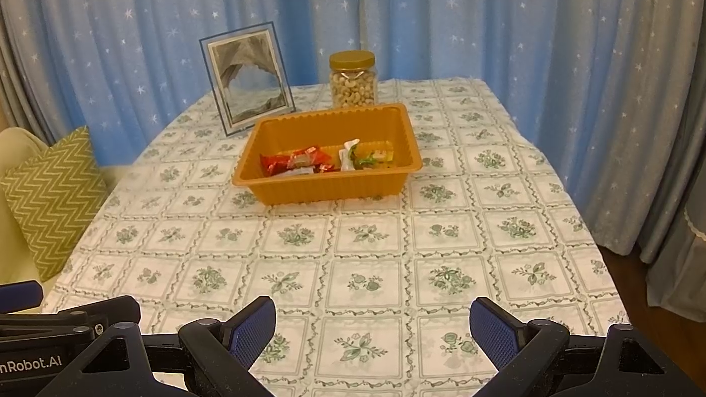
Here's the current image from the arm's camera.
To put the orange plastic tray at pixel column 380, row 127 where the green cushion at pixel column 57, row 190 is, should it go right or left in the photo?
Left

If someone slid the orange plastic tray at pixel column 380, row 127 over to the green cushion at pixel column 57, row 190, would it travel up or down in the frame?
Down

In terms of width, is the orange plastic tray at pixel column 380, row 127 smaller than 43 cm?
Yes

